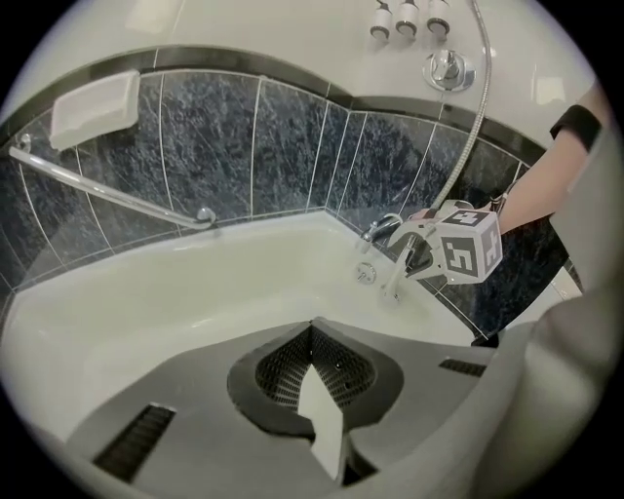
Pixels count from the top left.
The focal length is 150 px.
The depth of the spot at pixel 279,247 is 49 centimeters.
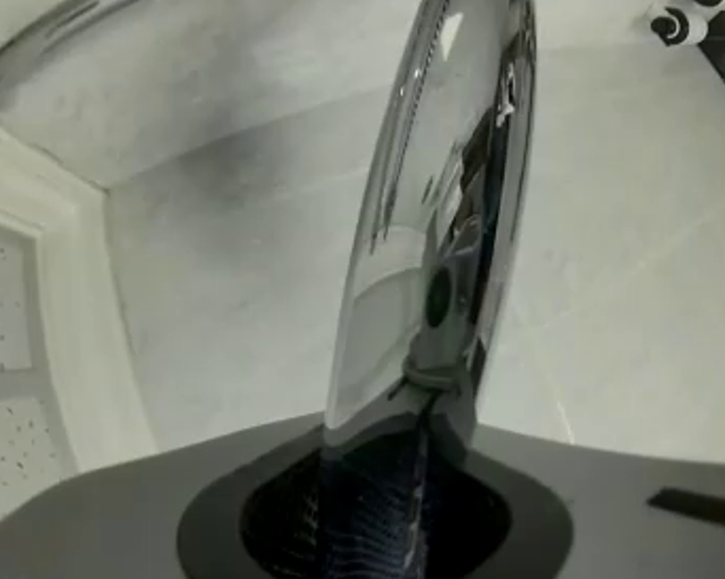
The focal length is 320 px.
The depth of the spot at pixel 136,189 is 32 centimeters.
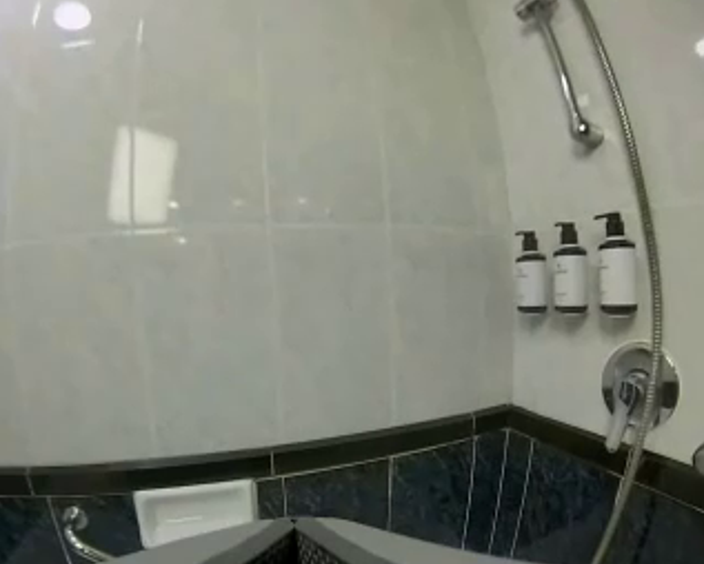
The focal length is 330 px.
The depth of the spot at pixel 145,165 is 51 centimeters.
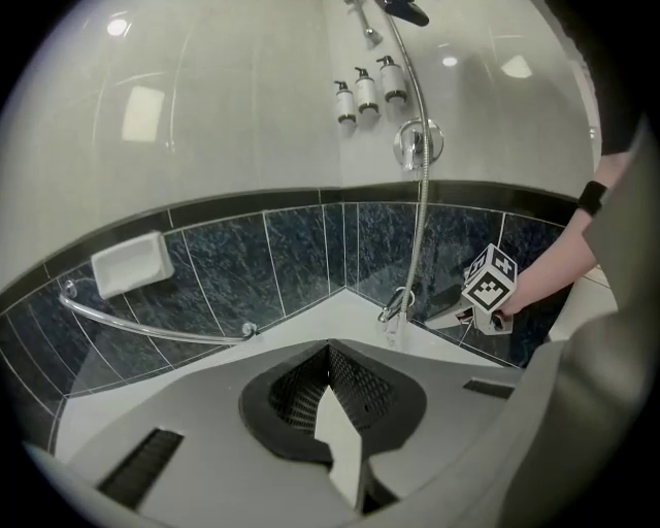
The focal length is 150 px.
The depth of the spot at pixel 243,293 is 47 centimeters.
